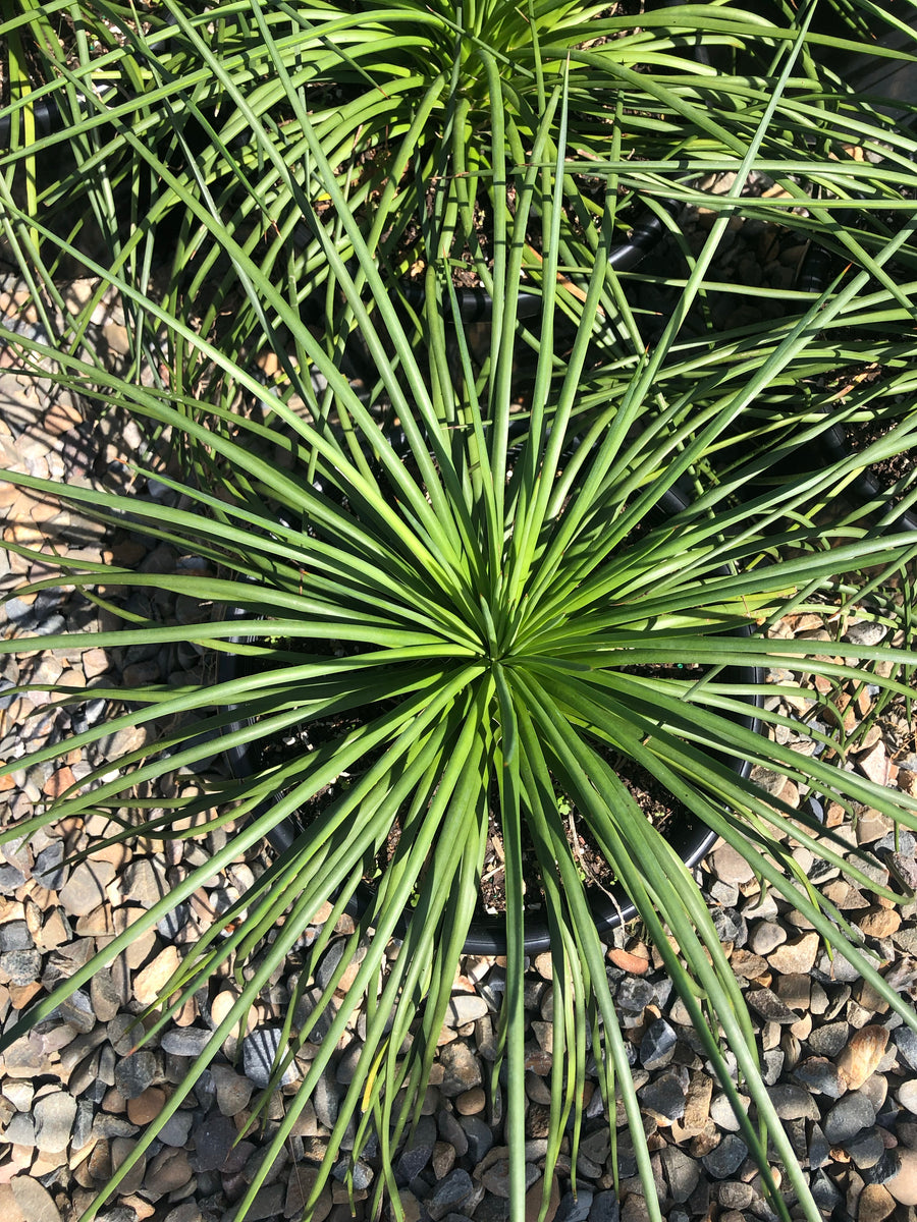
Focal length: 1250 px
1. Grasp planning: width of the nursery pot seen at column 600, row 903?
260mm.
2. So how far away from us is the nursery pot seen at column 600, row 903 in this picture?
674mm.
